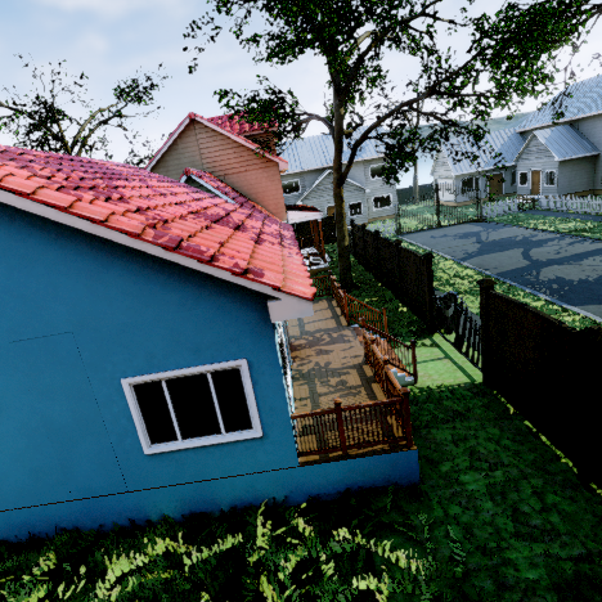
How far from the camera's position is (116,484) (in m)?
6.78

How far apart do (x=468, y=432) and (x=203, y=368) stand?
5.54m

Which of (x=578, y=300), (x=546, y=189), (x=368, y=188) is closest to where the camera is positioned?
(x=578, y=300)

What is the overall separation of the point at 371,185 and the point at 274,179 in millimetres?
22172

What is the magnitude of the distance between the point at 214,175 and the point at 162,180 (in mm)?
10200

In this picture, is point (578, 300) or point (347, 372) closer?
point (347, 372)

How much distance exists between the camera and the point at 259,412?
6568mm

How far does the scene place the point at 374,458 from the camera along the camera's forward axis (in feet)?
22.7

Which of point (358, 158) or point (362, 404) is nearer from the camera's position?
point (362, 404)

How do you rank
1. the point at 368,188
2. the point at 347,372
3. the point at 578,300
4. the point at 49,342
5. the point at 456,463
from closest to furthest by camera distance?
the point at 49,342 → the point at 456,463 → the point at 347,372 → the point at 578,300 → the point at 368,188

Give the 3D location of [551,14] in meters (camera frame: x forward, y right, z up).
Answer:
(13.70, 7.71, 8.86)

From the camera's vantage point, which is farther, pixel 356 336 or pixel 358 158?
pixel 358 158

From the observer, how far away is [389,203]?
43.4 meters

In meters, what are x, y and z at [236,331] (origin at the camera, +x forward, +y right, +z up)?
(6.18, -1.00, -0.46)

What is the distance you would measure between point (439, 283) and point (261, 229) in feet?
35.5

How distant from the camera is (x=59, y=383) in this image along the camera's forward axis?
6.24 m

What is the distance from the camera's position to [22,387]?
6.22m

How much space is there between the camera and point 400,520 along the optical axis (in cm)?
640

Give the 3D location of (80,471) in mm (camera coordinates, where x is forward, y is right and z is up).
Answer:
(6679, -3770, -2904)

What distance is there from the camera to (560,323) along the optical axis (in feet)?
23.0

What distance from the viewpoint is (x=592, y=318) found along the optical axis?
517 inches

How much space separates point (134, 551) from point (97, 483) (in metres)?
1.31

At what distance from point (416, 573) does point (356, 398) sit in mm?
3747
